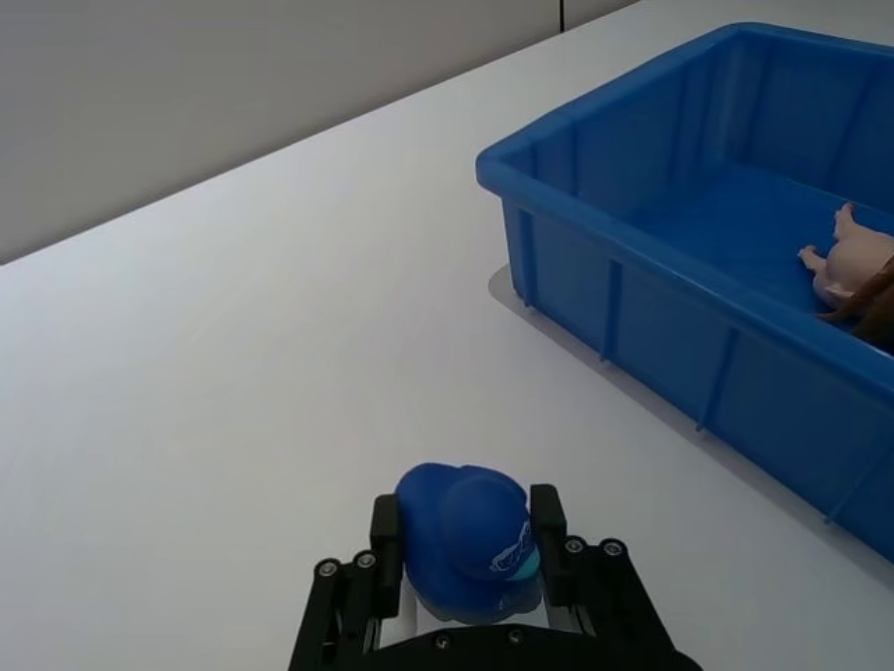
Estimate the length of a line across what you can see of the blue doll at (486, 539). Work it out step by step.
True size ≈ 3.8 cm
Opposite edges: (405, 550), (533, 533)
Size in the image = √((533 - 405)² + (550 - 533)²) = 129 px
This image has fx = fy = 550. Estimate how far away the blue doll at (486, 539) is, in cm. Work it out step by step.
Distance = focal length · true size / size in the image = 550 · 3.8 / 129 = 16.2 cm
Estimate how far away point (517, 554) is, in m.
0.15
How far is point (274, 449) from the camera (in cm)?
22.2
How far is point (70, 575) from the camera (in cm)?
19.5
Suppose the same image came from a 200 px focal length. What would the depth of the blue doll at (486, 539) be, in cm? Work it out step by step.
Distance = focal length · true size / size in the image = 200 · 3.8 / 129 = 5.9 cm
